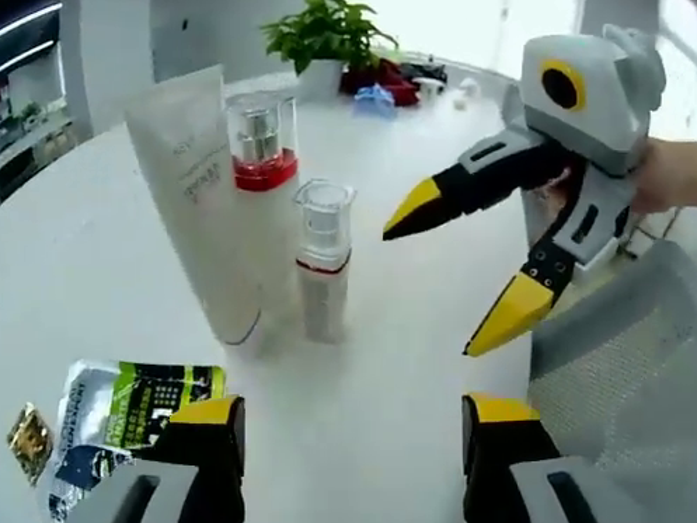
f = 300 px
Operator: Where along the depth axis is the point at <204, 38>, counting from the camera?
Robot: In this image, the depth of the point at <204, 38> is roughly 193.8cm.
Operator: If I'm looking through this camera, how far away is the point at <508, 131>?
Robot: The camera is separated from the point at <508, 131> by 16.4cm.
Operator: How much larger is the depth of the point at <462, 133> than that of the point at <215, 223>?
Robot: Subtracting the depth of the point at <215, 223> from that of the point at <462, 133> gives 55.0cm.
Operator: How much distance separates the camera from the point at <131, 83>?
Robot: The z-distance from the camera to the point at <131, 83> is 169.8cm.
